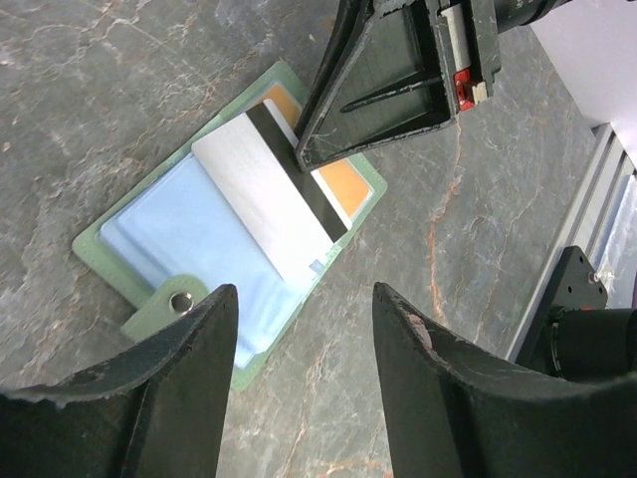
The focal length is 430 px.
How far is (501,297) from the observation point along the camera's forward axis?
0.342m

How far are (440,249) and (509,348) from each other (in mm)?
100

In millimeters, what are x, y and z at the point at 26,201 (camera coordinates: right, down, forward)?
(-122, -16, 176)

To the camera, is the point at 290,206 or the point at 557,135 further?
the point at 557,135

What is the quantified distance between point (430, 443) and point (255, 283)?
0.146 meters

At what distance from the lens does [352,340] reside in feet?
0.839

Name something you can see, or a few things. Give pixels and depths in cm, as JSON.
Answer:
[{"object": "silver card", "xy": [264, 194], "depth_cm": 22.8}, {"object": "orange card", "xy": [345, 186], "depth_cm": 26.2}]

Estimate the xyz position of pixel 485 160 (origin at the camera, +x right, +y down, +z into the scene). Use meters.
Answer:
(0.140, -0.066, 0.364)

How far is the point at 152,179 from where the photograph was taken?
206mm

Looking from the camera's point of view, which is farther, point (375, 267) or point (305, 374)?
point (375, 267)

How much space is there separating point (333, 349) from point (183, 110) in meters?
0.154

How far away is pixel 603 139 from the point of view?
1.651 feet

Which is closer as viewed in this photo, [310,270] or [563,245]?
[310,270]

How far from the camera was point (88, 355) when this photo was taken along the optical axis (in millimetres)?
179

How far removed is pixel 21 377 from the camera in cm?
16.5

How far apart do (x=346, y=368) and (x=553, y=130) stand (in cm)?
34.7

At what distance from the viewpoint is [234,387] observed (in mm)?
209

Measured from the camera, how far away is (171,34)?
0.226 m
